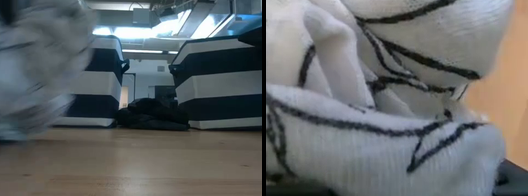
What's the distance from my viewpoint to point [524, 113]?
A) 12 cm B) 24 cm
B
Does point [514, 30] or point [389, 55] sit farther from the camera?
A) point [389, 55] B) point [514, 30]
B
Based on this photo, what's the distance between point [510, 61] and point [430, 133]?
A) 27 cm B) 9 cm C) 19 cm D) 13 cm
C
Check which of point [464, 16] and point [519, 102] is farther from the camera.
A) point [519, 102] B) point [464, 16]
A
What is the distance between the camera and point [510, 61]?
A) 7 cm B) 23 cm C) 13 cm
B
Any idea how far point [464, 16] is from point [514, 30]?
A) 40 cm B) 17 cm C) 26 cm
B
